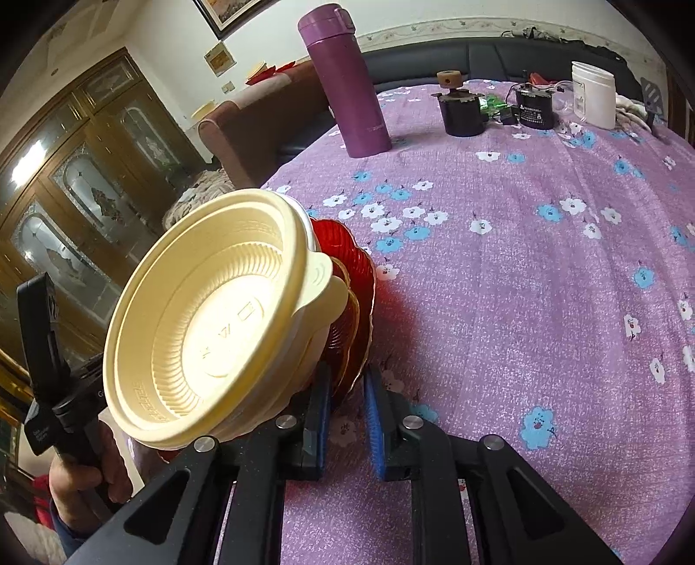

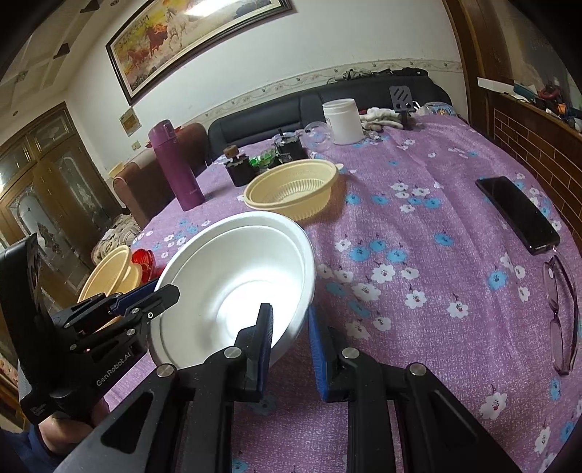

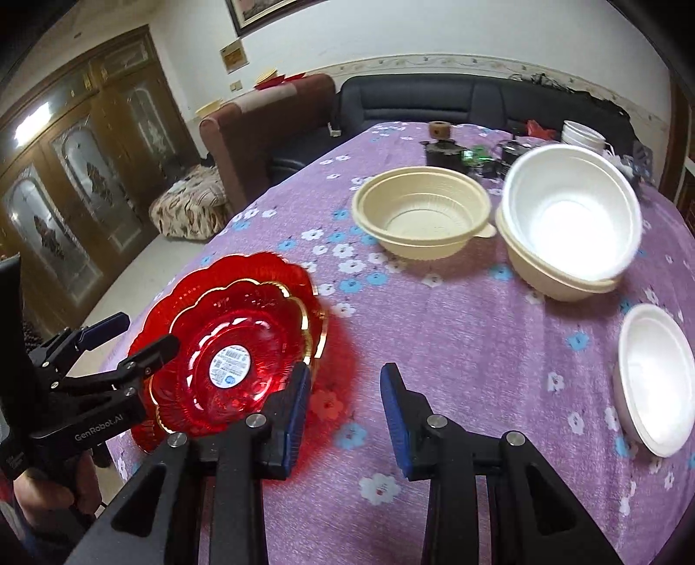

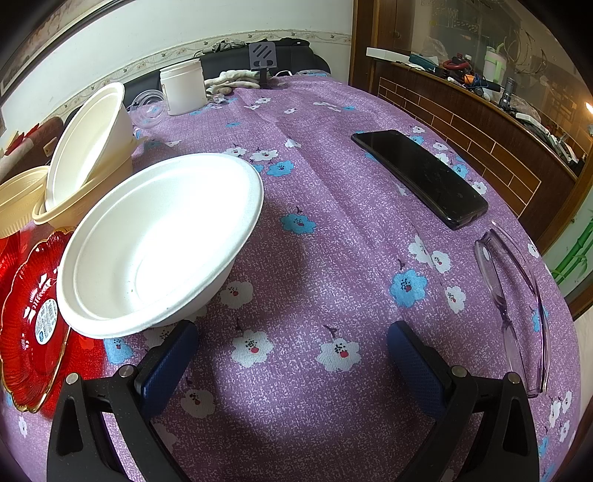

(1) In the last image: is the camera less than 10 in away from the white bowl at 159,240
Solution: Yes
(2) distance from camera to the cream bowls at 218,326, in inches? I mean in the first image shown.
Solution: ~6.2 in
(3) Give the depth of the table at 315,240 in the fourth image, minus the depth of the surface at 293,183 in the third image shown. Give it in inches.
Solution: -10.9 in
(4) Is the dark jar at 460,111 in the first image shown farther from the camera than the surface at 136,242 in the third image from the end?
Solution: No
